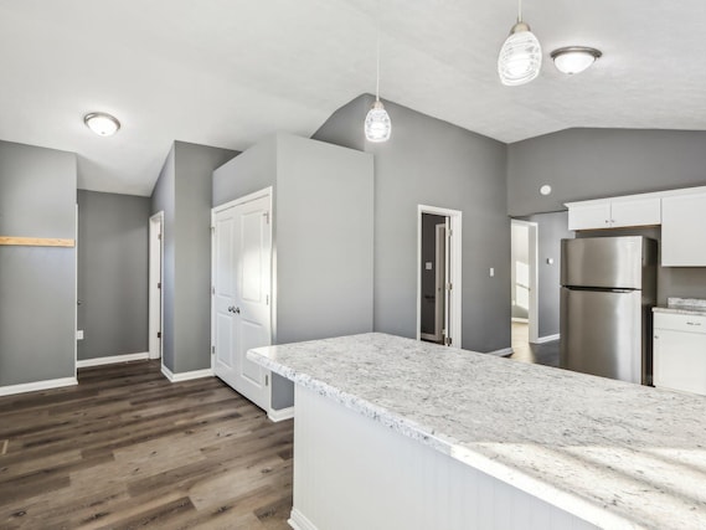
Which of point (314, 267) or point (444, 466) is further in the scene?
point (314, 267)

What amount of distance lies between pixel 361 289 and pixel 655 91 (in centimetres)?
282

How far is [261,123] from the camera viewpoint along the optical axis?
4212 millimetres

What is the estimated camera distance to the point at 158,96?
11.8 feet

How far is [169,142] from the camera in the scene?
4.27 metres

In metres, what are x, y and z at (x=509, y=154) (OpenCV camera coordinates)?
(2.15, -1.53, 5.47)

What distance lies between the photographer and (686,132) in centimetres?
406

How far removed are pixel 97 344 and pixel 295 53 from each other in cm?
439

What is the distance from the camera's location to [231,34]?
9.48 ft

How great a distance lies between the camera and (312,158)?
3385 mm

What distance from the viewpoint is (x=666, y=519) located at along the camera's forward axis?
2.31 feet

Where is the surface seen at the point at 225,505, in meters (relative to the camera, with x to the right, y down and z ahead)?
(-0.71, 1.33, 2.12)

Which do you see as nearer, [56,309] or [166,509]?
[166,509]

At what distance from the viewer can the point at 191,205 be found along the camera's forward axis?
4382 millimetres

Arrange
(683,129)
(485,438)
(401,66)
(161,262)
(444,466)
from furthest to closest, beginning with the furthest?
(161,262), (683,129), (401,66), (444,466), (485,438)

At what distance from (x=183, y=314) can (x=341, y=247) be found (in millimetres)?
2089

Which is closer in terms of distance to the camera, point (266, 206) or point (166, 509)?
point (166, 509)

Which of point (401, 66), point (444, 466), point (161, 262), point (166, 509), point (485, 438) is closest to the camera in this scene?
point (485, 438)

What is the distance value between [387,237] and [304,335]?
4.44 feet

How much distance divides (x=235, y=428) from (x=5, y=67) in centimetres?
348

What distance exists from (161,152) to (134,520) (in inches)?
148

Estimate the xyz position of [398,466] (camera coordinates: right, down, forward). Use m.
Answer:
(0.16, 0.71, 1.38)

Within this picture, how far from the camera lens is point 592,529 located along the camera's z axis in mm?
915
